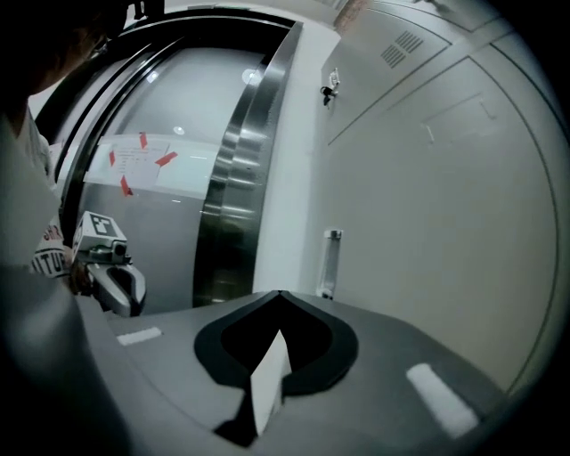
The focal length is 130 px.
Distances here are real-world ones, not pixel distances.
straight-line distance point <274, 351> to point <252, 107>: 23.1 inches
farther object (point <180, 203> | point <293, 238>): point <180, 203>
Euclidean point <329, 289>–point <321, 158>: 10.1 inches
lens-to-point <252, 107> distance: 10.1 inches
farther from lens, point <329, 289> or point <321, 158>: point <321, 158>
